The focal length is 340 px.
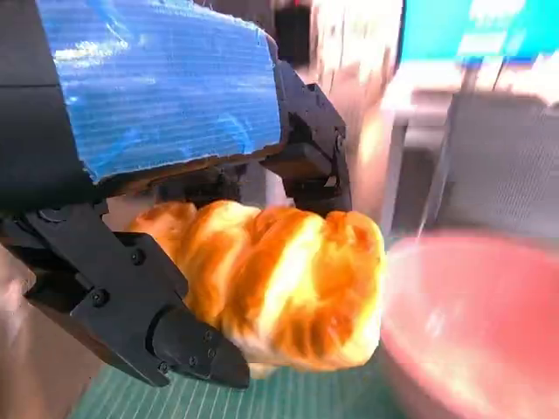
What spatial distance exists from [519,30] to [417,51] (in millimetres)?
265

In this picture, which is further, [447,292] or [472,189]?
[472,189]

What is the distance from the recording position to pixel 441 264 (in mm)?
313

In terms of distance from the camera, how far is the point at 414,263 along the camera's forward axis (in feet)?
0.996

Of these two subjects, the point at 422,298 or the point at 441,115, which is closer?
the point at 422,298

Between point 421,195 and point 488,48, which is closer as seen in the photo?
point 488,48

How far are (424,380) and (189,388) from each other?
0.188 meters

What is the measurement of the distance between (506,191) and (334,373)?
936mm

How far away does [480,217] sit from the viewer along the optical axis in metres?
1.056

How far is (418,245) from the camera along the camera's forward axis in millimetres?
304

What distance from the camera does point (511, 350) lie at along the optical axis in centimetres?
29.0

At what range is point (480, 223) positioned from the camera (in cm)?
106.5

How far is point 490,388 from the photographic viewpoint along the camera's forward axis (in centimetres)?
27.2

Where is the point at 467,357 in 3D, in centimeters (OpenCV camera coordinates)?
(16.5, 12.7, 29.6)

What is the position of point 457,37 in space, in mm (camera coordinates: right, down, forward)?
(532, -518, 1009)

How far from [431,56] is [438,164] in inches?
13.38

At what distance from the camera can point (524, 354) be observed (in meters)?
0.283

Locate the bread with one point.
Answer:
(279, 283)
